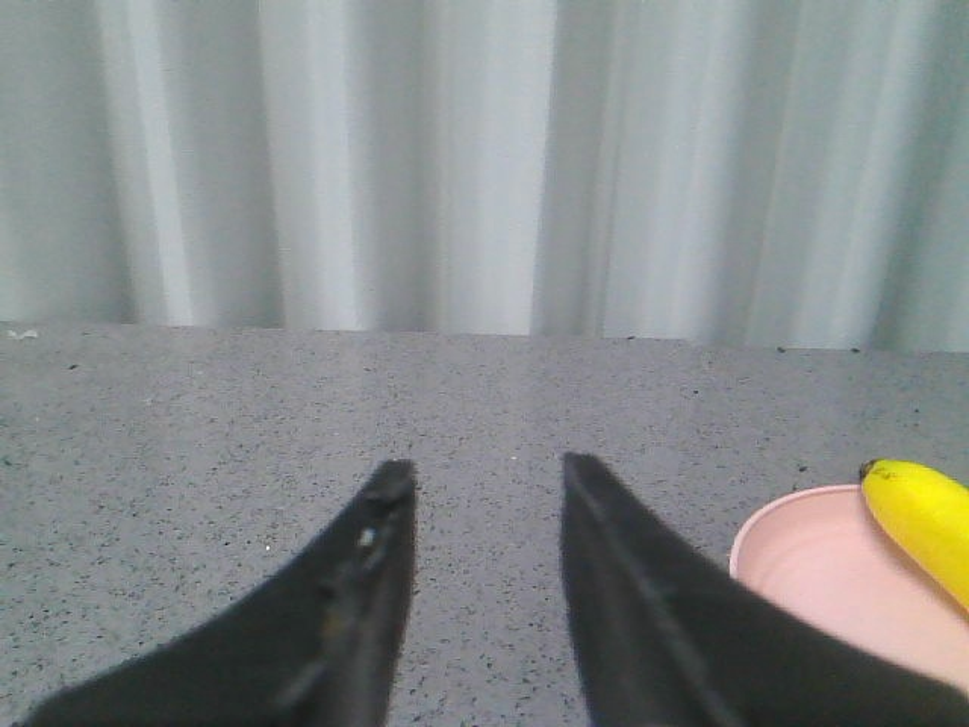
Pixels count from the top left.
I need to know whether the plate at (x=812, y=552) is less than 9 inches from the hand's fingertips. no
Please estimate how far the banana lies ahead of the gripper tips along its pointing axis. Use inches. 8.2
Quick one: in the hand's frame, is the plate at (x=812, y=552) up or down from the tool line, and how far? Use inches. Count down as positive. 6.7
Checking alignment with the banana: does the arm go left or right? right
